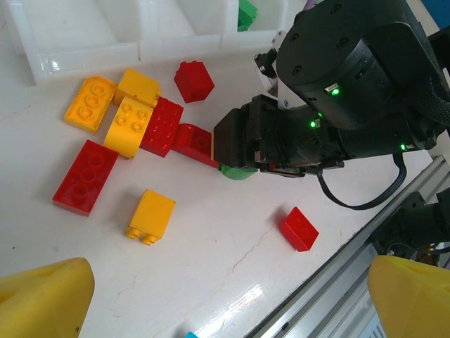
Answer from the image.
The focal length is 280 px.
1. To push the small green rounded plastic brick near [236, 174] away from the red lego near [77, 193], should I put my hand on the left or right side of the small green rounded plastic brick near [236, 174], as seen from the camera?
left
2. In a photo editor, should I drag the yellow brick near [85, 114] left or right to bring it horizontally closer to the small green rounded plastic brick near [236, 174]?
right
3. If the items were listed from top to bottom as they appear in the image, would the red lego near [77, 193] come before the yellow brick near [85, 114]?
no
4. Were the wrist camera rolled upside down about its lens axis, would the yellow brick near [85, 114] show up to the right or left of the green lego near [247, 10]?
right
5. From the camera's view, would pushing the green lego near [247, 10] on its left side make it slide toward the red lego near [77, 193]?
no
